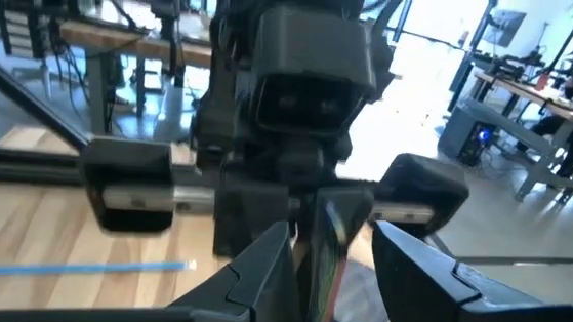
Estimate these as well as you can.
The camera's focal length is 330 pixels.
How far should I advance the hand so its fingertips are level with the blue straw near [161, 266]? Around 277 mm forward.
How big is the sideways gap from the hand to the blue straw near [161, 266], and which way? Close to 205 mm left.
